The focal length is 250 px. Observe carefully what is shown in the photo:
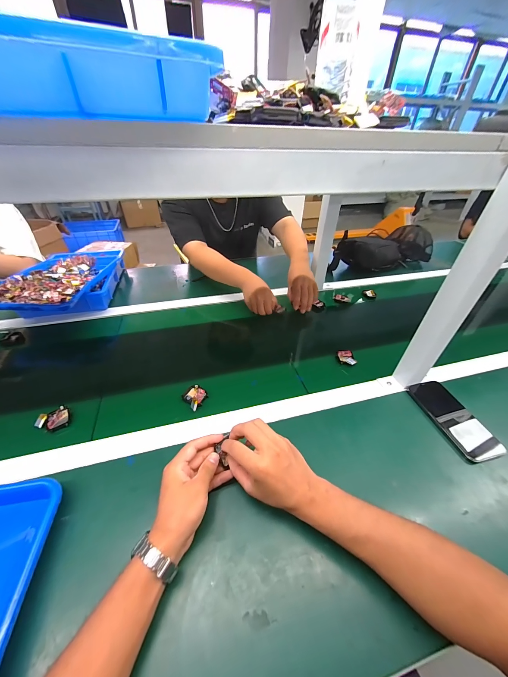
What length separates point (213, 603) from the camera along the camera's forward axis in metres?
0.283

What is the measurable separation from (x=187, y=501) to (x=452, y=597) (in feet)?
0.936

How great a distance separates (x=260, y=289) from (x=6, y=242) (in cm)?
83.4

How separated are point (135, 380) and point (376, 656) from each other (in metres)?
1.151

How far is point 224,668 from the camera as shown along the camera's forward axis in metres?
0.249

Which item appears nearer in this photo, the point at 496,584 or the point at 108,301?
the point at 496,584

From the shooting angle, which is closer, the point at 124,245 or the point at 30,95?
the point at 30,95

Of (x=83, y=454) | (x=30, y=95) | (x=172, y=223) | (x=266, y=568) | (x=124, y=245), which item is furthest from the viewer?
(x=124, y=245)

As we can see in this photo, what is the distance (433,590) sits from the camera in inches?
9.77

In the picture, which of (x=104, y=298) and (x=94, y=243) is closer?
(x=104, y=298)

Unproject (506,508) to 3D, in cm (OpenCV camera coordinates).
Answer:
(36.2, 24.4, 35.6)

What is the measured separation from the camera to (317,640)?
0.260 m

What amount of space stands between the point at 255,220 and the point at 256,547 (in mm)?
945

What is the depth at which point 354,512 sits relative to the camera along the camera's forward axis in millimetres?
295

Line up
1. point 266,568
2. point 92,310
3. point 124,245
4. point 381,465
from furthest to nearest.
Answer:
point 124,245
point 92,310
point 381,465
point 266,568

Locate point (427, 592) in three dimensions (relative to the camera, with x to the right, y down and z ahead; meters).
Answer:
(0.175, 0.255, 0.249)

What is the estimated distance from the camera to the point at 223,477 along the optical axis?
0.360 m

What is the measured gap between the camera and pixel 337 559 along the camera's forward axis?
1.031 ft

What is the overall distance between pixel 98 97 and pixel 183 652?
50.6 centimetres

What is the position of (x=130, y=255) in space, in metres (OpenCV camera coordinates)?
(-1.128, -0.762, 2.262)

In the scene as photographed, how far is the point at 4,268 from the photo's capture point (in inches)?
29.87

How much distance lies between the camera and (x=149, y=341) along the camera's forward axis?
3.814 feet

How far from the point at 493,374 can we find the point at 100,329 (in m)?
1.126
